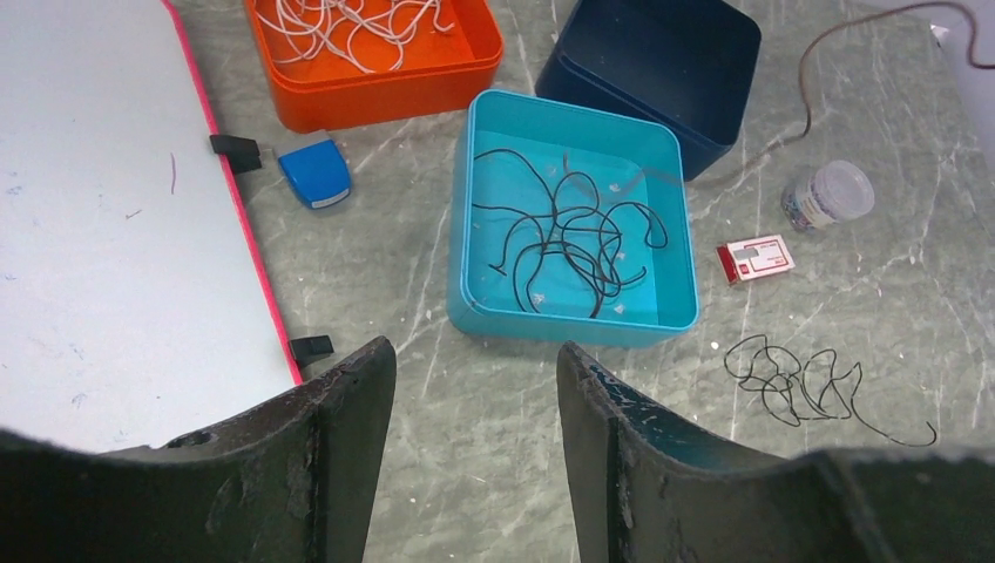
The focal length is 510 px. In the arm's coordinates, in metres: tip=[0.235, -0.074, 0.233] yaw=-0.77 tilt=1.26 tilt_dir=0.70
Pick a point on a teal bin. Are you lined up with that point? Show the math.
Teal bin: at (564, 275)
Going straight down, the gripper lands at: (394, 417)
Error right in the picture: about 0.131 m
Error up in the picture: about 0.120 m
Picture right, in the arm's axes = (cos(yaw), sin(yaw)) = (cos(-0.77), sin(-0.77)) = (0.718, -0.696)
Picture up, in the arm's axes = (-sin(yaw), cos(yaw)) = (0.696, 0.718)
Move = error right * picture right + error up * picture up = 0.131 * (0.718, -0.696) + 0.120 * (0.696, 0.718) = (0.178, -0.005) m
Goal = tip + move = (0.235, -0.074) + (0.178, -0.005) = (0.413, -0.079) m
Length of the move = sqrt(0.178^2 + (-0.005)^2) = 0.178 m
Lined up (within 0.02 m)? 0.178 >= 0.02, so no
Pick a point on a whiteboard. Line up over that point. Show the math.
Whiteboard: at (143, 337)
Going straight down, the gripper lands at: (394, 417)
Error right in the picture: about -0.137 m
Error up in the picture: about 0.027 m
Picture right, in the arm's axes = (cos(yaw), sin(yaw)) = (cos(-0.77), sin(-0.77)) = (0.718, -0.696)
Picture up, in the arm's axes = (-sin(yaw), cos(yaw)) = (0.696, 0.718)
Move = error right * picture right + error up * picture up = -0.137 * (0.718, -0.696) + 0.027 * (0.696, 0.718) = (-0.080, 0.115) m
Goal = tip + move = (0.235, -0.074) + (-0.080, 0.115) = (0.155, 0.041) m
Length of the move = sqrt((-0.080)^2 + 0.115^2) = 0.140 m
Lined up to begin with (within 0.02 m)? 0.140 >= 0.02, so no
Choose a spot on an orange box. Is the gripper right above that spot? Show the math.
Orange box: at (330, 96)
Going straight down, the gripper lands at: (394, 417)
Error right in the picture: about -0.069 m
Error up in the picture: about 0.222 m
Picture right, in the arm's axes = (cos(yaw), sin(yaw)) = (cos(-0.77), sin(-0.77)) = (0.718, -0.696)
Picture up, in the arm's axes = (-sin(yaw), cos(yaw)) = (0.696, 0.718)
Move = error right * picture right + error up * picture up = -0.069 * (0.718, -0.696) + 0.222 * (0.696, 0.718) = (0.105, 0.207) m
Goal = tip + move = (0.235, -0.074) + (0.105, 0.207) = (0.340, 0.133) m
Length of the move = sqrt(0.105^2 + 0.207^2) = 0.232 m
Lined up (within 0.02 m)? 0.232 >= 0.02, so no
